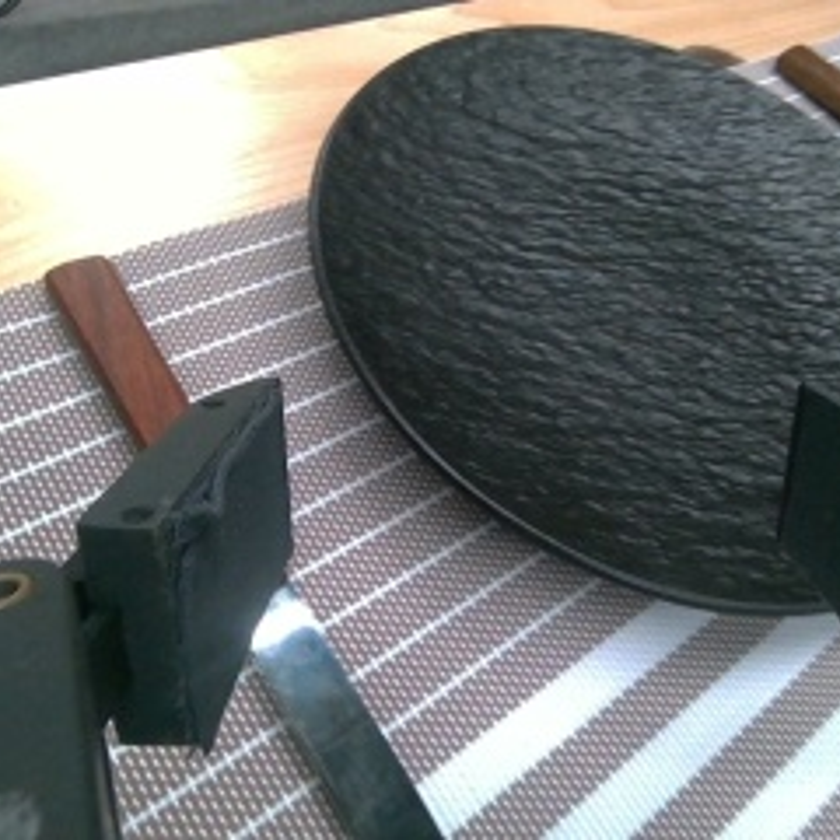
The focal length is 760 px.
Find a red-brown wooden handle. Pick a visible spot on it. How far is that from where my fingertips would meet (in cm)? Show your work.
Where the fingertips would meet: pixel (526, 433), depth ≈ 11.2 cm
Red-brown wooden handle: pixel (85, 285), depth ≈ 18.3 cm
Ahead = object depth - fingertip depth = 18.3 - 11.2 = 7.1 cm
Right of the fingertips ≈ -10.0 cm
Down from the fingertips ≈ -3.5 cm
Distance = √(ahead² + right² + down²) = √(7.1² + (-10.0)² + (-3.5)²) = 12.8 cm
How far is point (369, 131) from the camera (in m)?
0.22
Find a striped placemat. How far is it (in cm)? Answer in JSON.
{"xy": [596, 712], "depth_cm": 16.9}
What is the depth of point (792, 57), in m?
0.33
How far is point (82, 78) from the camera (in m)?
0.26
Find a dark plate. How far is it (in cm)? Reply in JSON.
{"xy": [614, 253], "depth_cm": 23.2}
